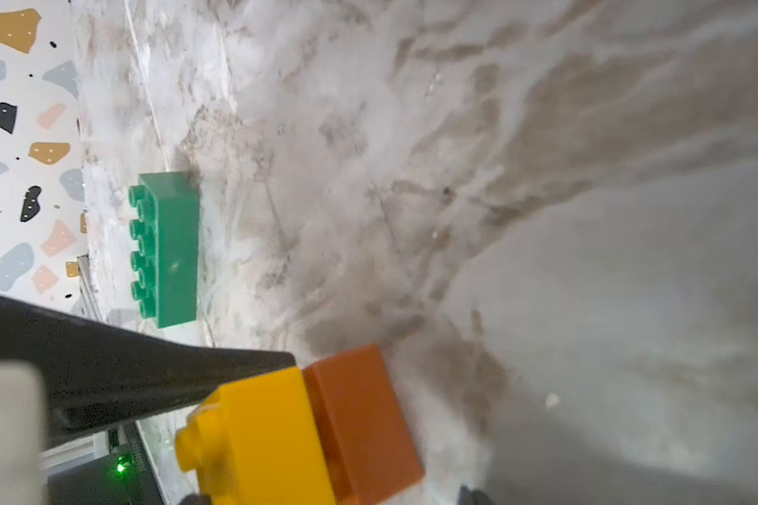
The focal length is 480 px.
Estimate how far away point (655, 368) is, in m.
0.069
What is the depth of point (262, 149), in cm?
16.2
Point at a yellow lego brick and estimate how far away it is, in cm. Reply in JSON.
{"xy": [248, 439], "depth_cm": 9.9}
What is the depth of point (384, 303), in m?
0.118
